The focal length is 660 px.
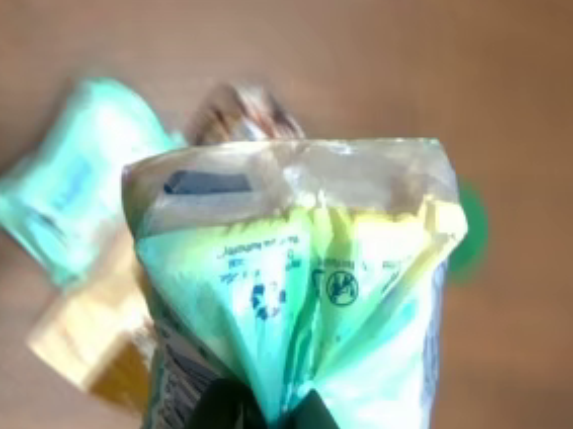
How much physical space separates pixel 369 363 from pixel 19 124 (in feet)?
1.212

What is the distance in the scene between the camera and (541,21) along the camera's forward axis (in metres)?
0.571

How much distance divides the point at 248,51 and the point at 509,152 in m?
0.245

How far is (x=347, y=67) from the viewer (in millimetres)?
497

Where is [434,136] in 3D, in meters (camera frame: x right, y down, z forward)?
(0.118, -0.063, 0.531)

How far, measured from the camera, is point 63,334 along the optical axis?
0.415 meters

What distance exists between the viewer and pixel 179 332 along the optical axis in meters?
0.098

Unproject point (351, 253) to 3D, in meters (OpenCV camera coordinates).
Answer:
(0.008, 0.005, 0.088)

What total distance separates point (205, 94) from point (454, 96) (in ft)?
0.693

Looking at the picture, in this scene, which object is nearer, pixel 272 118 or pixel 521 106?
pixel 272 118

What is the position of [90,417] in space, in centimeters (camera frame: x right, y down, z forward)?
(-12.9, 13.3, 43.4)

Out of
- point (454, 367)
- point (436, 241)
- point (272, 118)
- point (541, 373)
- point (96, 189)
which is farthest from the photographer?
point (541, 373)

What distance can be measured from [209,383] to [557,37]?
571mm

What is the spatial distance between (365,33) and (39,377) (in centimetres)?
33.8

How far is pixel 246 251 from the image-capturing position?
0.088 metres

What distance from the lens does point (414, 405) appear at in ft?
0.316

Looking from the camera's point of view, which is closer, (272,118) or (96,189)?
(96,189)

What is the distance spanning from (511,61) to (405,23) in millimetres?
108

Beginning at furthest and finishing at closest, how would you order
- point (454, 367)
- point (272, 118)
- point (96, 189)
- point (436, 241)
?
point (454, 367), point (272, 118), point (96, 189), point (436, 241)

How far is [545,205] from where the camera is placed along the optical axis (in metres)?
0.581

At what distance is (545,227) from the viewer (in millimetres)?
582

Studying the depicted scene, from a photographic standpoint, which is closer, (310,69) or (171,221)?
(171,221)

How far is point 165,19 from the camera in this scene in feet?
1.443
